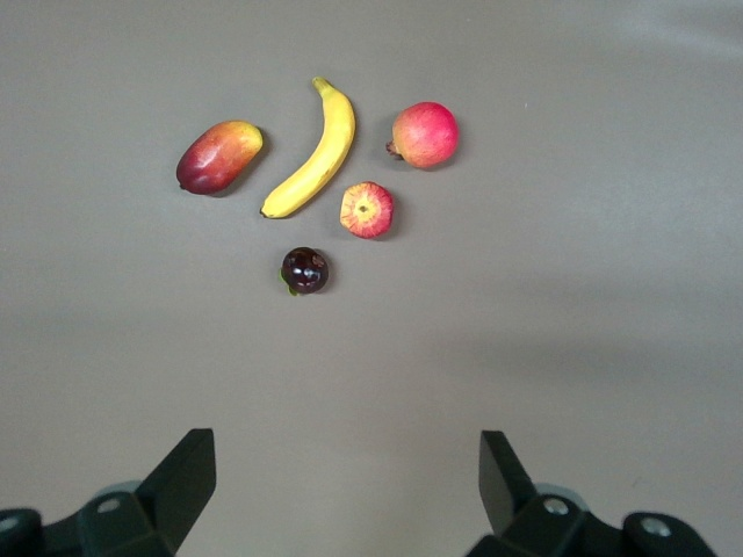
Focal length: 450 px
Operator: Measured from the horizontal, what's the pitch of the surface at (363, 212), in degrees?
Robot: 3
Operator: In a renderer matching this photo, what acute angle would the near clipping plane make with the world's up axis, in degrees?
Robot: 82
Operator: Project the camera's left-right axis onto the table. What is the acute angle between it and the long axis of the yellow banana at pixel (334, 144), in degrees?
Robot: 68
